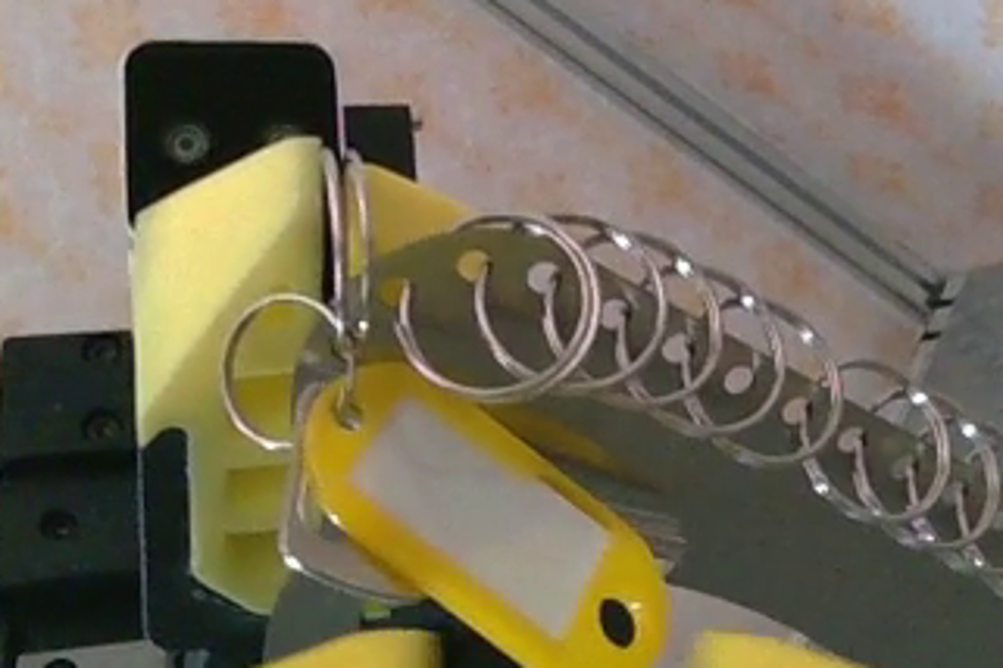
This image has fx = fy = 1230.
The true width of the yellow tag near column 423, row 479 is 2.1 centimeters.
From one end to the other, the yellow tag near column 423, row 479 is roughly 5.3 centimeters.
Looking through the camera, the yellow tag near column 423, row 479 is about 14.9 centimeters away.
